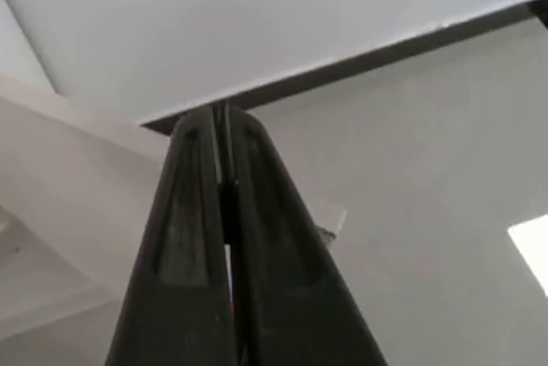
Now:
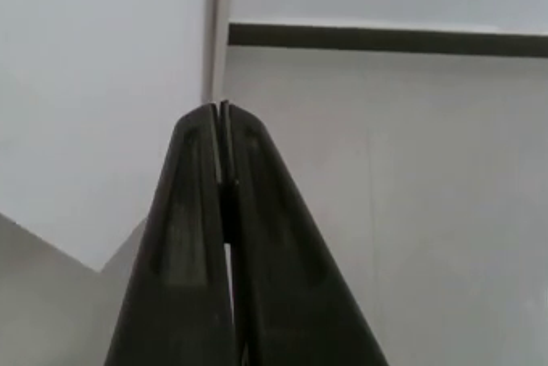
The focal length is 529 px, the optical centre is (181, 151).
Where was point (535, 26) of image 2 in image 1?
[366, 44]
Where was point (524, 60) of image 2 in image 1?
[370, 76]
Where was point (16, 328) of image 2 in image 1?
out of view
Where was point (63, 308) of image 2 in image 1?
out of view
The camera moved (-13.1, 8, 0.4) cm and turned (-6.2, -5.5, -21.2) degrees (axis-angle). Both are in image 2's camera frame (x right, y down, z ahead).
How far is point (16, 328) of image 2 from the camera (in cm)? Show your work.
In image 1: out of view, so can't triangulate
Estimated depth ~ 88.3 cm
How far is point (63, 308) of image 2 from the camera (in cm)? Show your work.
In image 1: out of view, so can't triangulate
Estimated depth ~ 89.3 cm
